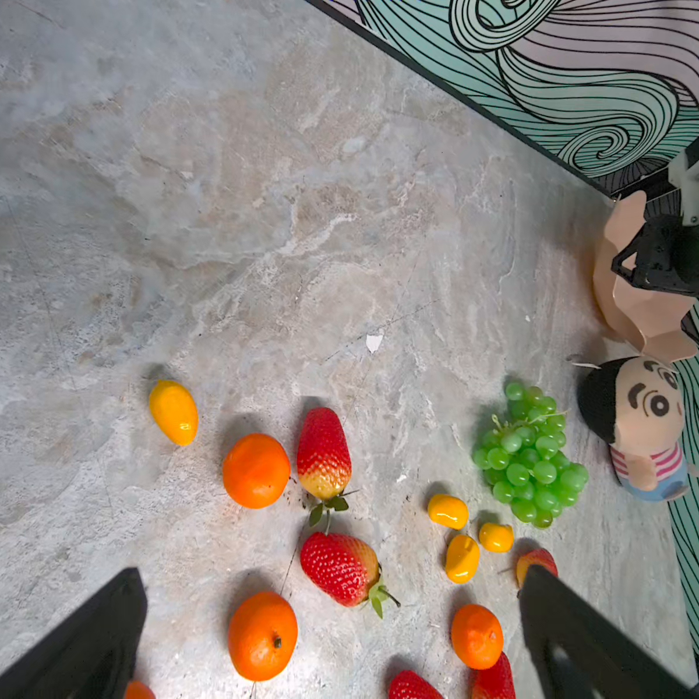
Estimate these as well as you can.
Getting the fingertips onto the tangerine @ (262,624) requires moving 42 mm to the left, 146 mm down and 76 mm forward.
Projected onto the approach axis, the distance from the fingertips to the strawberry @ (339,564) comes to 114 mm.
Taken left-right from the claw, the strawberry @ (339,564) is located 4 mm to the right.
